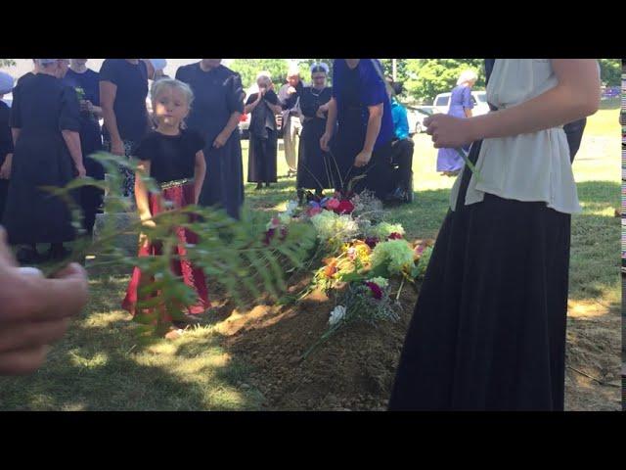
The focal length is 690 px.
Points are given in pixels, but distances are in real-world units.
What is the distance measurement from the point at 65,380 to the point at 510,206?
8.92ft

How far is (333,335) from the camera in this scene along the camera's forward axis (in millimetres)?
3832

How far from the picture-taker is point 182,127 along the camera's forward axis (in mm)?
4605

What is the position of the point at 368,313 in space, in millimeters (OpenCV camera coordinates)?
(306, 436, 3836)

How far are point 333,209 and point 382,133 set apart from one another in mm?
1496

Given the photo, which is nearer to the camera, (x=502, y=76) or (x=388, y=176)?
(x=502, y=76)

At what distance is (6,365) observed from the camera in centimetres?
102

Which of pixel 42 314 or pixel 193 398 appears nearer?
pixel 42 314

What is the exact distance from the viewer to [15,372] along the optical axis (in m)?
1.03

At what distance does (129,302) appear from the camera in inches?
182

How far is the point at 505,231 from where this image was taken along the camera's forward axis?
218cm

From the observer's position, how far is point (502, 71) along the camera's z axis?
215 centimetres

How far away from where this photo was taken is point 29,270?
100cm

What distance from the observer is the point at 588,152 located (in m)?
15.5

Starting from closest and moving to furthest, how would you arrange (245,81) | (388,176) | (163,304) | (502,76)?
(163,304) → (502,76) → (388,176) → (245,81)

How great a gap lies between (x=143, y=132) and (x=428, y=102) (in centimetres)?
2585

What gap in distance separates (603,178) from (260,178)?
549 cm

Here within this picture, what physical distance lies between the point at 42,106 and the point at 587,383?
4.80 metres

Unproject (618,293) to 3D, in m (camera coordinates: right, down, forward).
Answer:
(2.25, 0.43, 5.11)

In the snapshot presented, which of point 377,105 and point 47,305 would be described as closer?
point 47,305

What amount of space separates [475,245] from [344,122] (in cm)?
448

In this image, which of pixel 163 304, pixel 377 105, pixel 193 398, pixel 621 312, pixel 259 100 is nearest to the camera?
pixel 163 304

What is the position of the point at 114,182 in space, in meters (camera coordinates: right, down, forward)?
(-0.36, -0.10, 1.27)
